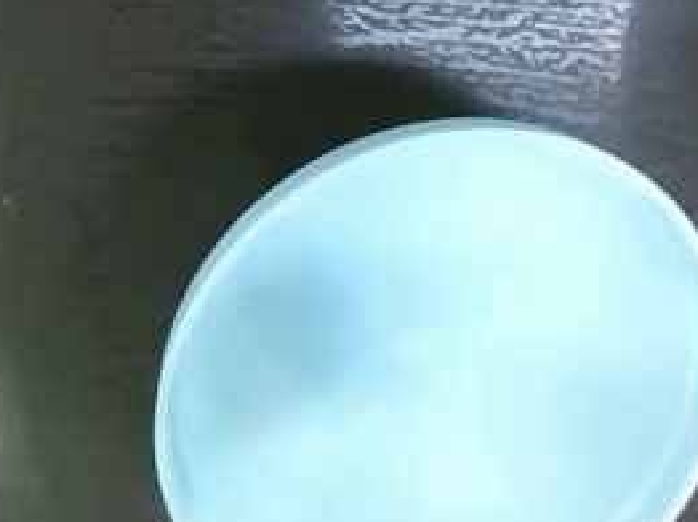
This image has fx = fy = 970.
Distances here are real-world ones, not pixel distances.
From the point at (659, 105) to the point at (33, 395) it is 16.5 cm.
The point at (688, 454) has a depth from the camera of 20.7 cm.
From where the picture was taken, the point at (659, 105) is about 22.8 cm away.
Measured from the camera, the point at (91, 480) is 22.7 cm away.
